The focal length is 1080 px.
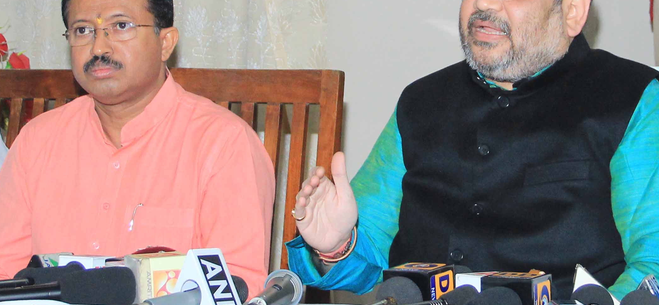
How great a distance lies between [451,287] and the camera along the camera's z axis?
1386 millimetres

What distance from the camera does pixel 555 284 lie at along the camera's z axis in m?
1.83

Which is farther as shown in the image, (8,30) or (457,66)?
(8,30)

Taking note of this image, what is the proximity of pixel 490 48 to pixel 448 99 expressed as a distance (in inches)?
6.3

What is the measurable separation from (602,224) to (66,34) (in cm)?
121

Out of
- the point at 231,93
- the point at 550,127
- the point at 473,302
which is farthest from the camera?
the point at 231,93

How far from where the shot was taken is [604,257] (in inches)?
71.6

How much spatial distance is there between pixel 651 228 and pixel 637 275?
96mm

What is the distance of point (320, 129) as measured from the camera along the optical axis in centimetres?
211

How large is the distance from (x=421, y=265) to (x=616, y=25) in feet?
6.23

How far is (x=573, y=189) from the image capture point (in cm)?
183

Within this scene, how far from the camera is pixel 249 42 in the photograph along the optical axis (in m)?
3.61

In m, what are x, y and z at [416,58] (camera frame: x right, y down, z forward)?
(0.27, -0.29, 3.30)

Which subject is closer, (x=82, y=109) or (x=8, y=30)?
(x=82, y=109)

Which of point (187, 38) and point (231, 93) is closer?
point (231, 93)

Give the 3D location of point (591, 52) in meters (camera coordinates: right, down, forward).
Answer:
(0.49, -0.19, 1.96)

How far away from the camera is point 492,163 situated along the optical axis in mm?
1895

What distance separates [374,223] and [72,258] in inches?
25.1

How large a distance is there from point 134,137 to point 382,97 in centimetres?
130

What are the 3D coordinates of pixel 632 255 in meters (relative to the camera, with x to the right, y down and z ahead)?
(0.49, 0.17, 1.71)

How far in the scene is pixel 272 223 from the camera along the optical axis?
2834 mm

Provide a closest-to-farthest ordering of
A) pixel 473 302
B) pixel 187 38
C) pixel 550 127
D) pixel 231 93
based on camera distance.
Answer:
pixel 473 302 < pixel 550 127 < pixel 231 93 < pixel 187 38

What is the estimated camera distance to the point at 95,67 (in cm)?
222
